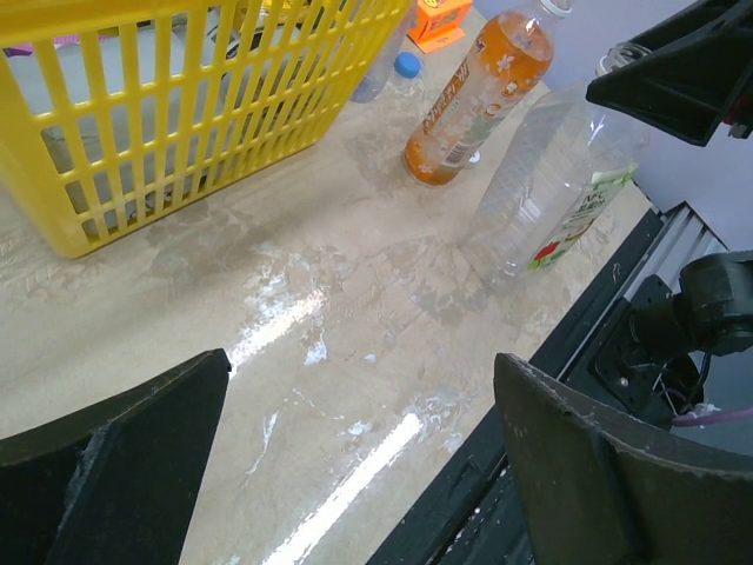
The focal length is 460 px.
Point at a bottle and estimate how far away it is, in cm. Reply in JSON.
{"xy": [508, 59], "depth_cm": 35.8}
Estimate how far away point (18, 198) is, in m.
0.24
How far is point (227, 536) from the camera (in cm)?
30.0
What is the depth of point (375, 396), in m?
0.38
